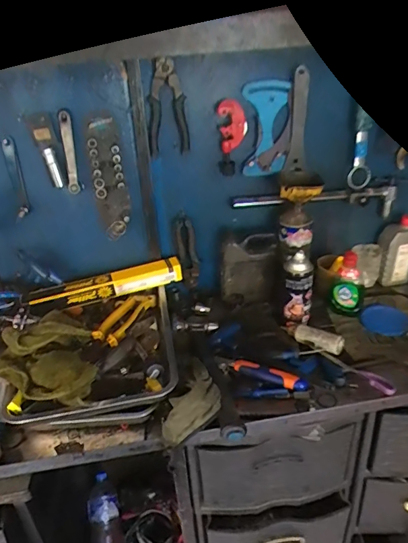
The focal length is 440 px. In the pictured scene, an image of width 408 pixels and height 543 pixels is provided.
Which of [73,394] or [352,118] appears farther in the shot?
[352,118]

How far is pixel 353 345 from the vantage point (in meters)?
0.926

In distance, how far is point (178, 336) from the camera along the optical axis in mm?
947

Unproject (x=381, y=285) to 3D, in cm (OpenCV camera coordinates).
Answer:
(44.9, 3.7, 110.7)

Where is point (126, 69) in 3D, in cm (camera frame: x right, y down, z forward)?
(-14.2, -37.0, 79.9)

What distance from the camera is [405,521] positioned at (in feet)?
3.243

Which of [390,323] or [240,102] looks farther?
[390,323]

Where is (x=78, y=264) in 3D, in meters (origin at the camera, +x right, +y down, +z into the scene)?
(-0.275, -0.015, 0.956)

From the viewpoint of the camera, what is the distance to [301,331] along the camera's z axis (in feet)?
3.030

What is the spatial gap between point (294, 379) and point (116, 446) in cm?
33.4

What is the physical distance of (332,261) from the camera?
107.0 cm

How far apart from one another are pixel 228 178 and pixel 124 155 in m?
0.224

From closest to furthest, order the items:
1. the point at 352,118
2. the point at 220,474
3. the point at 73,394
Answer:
the point at 73,394, the point at 220,474, the point at 352,118

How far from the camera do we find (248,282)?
1045 mm

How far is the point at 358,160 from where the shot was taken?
3.177 feet

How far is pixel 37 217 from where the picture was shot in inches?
35.44

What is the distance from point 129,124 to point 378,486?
2.995ft

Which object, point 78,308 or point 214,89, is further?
point 78,308

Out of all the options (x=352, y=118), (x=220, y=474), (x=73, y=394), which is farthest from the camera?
(x=352, y=118)

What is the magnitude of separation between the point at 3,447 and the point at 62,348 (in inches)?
7.41

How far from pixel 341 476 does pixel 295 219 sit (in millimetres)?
546

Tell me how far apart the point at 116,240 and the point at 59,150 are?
219 millimetres

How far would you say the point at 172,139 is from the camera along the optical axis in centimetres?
89.3
